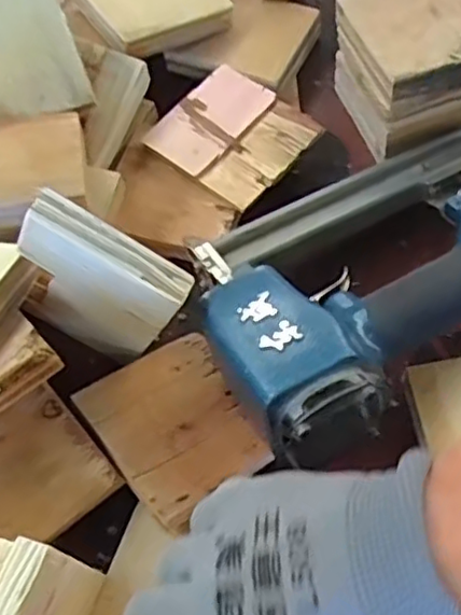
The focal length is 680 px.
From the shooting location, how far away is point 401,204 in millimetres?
429

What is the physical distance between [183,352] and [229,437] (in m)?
0.061

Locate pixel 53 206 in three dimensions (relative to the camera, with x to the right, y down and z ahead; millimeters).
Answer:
(-82, -46, 341)

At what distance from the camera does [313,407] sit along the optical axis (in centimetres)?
30.4

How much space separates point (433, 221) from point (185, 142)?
0.172 m

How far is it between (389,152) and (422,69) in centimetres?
6.1

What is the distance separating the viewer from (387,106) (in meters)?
0.431

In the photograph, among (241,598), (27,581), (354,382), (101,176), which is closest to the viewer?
(241,598)

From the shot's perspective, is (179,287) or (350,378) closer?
(350,378)

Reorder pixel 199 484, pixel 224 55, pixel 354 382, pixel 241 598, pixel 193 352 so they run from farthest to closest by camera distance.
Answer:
pixel 224 55 → pixel 193 352 → pixel 199 484 → pixel 354 382 → pixel 241 598

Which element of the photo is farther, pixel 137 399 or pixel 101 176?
pixel 101 176

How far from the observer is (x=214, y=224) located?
450 mm

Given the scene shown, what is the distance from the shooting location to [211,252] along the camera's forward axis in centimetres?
40.5

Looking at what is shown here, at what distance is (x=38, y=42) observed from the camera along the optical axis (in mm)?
450

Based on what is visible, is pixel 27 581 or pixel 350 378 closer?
pixel 27 581

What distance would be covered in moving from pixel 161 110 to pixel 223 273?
175 millimetres

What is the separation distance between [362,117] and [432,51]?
0.229ft

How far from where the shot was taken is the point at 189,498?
1.126 ft

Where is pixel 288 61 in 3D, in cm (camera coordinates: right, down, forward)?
(4.4, -17.5, 51.4)

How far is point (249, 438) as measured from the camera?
368 mm

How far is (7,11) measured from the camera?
0.450 meters

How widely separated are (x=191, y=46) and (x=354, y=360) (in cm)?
30.8

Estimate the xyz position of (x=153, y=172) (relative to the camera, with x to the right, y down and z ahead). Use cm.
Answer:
(-4.9, -8.6, 47.0)
